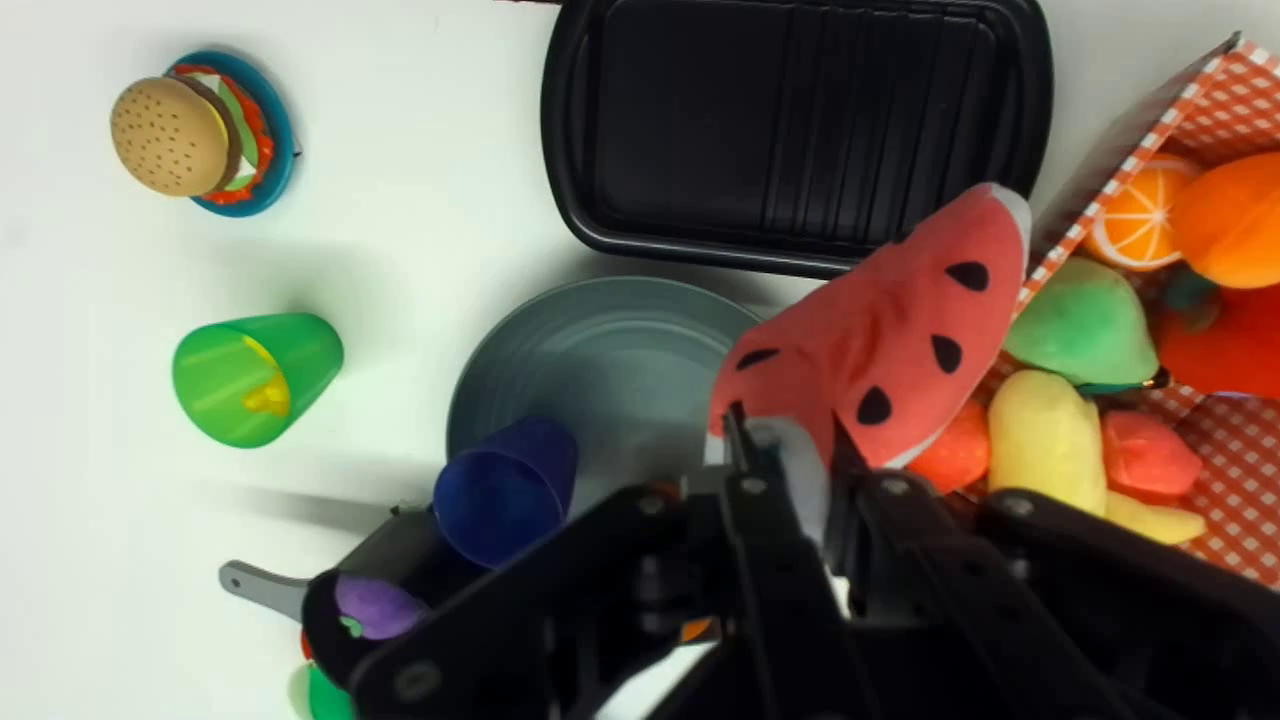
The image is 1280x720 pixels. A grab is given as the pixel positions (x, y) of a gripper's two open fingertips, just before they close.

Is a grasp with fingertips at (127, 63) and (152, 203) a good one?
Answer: No

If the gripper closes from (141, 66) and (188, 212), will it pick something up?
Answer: Yes

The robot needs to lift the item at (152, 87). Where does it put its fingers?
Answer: [[153, 64], [185, 205]]

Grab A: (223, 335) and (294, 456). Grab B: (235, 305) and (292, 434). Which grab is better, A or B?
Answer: B

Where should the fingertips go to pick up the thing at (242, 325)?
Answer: [[226, 308], [302, 431]]

